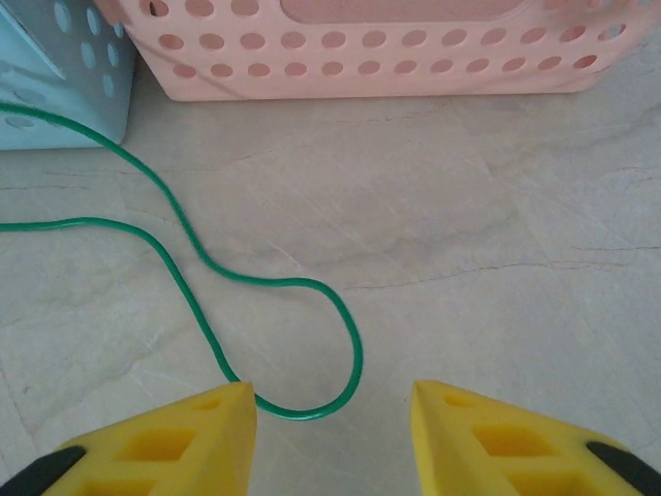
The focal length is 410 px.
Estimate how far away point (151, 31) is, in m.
0.14
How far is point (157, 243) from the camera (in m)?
0.16
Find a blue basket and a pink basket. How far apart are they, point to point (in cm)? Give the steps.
Blue basket: at (65, 61), depth ≈ 12.7 cm
Pink basket: at (208, 49), depth ≈ 14.7 cm
Gap across the image ≈ 4.2 cm
Depth gap = 14.7 - 12.7 = 2.0 cm
Distance = √(gap across the image² + depth gap²) = √(4.2² + 2.0²) = 4.7 cm
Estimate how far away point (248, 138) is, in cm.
17.7
